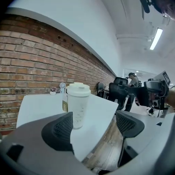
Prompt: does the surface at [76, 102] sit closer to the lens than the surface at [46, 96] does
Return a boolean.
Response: True

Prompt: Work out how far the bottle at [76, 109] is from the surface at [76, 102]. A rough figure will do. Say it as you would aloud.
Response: Three centimetres.

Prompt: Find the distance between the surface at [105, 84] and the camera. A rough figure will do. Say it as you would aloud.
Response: One hundred sixty-four centimetres.

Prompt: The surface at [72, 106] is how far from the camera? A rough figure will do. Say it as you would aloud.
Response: Seventeen centimetres.

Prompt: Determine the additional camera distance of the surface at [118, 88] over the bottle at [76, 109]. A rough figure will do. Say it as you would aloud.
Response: Eighty-three centimetres.

